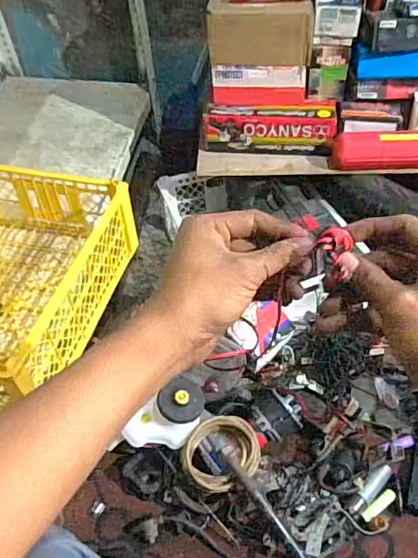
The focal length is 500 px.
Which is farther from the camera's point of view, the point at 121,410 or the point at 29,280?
the point at 29,280

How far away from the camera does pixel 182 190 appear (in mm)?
1187

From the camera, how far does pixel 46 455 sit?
0.27m

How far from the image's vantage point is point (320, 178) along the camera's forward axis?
3.404ft

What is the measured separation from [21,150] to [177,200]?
1.181ft

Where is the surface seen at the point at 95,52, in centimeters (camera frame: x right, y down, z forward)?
(-28.6, -57.2, 140.7)

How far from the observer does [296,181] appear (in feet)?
3.46

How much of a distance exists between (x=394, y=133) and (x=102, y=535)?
35.05 inches

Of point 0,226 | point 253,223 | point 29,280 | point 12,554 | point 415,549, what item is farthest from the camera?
point 0,226

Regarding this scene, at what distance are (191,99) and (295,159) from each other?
0.50 m

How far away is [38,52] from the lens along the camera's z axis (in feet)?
4.63

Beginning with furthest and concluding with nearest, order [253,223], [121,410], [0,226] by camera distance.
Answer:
[0,226], [253,223], [121,410]

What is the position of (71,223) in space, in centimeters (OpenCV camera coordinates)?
(-25.5, -9.8, 98.4)

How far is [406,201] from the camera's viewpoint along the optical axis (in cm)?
97.8

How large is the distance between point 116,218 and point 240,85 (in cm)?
36.0

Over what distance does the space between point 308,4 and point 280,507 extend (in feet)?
2.82

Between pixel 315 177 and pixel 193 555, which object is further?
pixel 315 177

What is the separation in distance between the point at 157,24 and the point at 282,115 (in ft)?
1.72

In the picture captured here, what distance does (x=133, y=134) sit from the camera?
1.24 meters

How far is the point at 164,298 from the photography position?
0.32 metres

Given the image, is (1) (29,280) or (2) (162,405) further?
(1) (29,280)

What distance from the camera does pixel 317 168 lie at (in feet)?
3.38

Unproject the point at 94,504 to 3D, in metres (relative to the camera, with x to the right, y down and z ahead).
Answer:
(-0.185, 0.364, 0.784)
